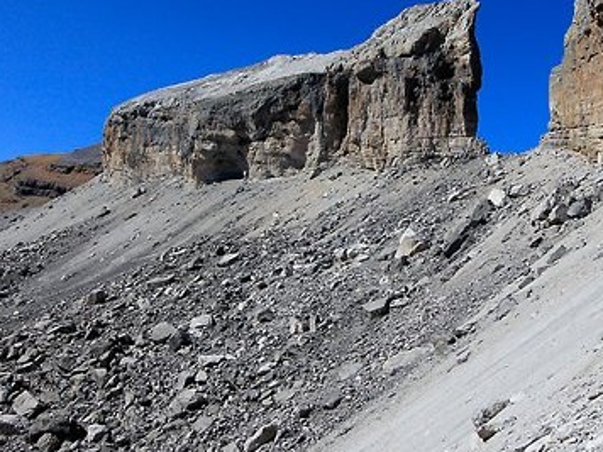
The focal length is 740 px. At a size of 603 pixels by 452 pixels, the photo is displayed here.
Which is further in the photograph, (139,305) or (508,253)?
(139,305)

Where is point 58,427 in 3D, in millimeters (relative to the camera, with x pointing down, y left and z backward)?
(4527, 5451, -17203)

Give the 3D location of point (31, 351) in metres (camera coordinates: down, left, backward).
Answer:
(3.75, 8.09, -22.93)

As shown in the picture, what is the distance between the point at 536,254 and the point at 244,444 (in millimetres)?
8084

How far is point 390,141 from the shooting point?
31.2 metres

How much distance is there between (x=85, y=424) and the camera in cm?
1762

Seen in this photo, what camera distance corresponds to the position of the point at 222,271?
85.4ft

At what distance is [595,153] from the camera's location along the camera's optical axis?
19870 mm

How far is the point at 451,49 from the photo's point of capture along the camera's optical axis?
30.6m

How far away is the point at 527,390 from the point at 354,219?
16336mm

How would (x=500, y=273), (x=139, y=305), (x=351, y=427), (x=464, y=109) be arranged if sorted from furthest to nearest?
1. (x=464, y=109)
2. (x=139, y=305)
3. (x=500, y=273)
4. (x=351, y=427)

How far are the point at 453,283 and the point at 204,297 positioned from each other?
8746 mm

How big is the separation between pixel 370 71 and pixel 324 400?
20723 mm

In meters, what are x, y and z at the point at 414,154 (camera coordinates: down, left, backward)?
(-2.92, -4.63, -30.14)

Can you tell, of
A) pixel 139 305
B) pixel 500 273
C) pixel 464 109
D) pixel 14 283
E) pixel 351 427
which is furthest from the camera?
pixel 14 283

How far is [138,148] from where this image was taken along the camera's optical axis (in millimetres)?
49392

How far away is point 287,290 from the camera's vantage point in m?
21.9

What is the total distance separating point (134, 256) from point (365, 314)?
1802cm

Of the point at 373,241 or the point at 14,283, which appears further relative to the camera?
the point at 14,283

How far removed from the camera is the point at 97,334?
923 inches

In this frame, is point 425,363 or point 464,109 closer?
point 425,363

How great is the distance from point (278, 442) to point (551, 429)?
22.5 feet

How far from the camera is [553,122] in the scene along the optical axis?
908 inches
